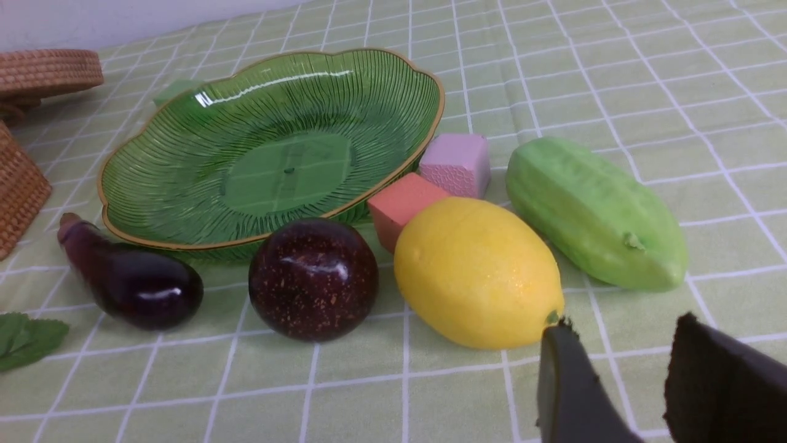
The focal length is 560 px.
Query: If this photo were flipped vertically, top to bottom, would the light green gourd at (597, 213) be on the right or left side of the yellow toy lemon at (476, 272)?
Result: Right
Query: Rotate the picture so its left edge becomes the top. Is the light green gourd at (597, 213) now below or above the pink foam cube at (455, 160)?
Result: Below
